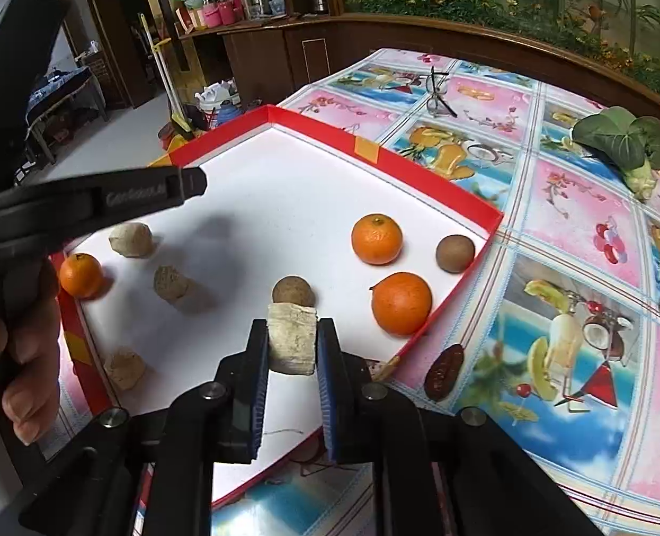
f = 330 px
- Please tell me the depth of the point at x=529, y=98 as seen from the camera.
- 33.1 cm.
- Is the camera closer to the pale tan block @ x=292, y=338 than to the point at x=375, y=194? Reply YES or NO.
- YES.
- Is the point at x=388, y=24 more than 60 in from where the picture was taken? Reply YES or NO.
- NO.
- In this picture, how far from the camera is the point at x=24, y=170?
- 210.2 cm.
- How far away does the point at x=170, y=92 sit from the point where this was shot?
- 158.8 cm.
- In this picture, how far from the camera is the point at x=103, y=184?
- 7.6 cm.
